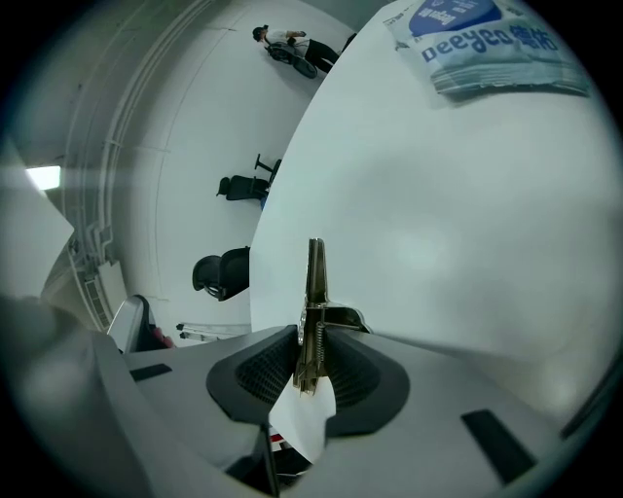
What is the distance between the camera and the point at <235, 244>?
That's 2.279 meters.

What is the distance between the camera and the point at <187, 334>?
That's 2.227 meters.

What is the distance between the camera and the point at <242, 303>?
That's 2.715 meters.

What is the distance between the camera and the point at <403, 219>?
That's 0.085 meters.

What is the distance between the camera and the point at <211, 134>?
That's 1.520 meters.

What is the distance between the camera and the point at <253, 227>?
That's 2.322 meters.

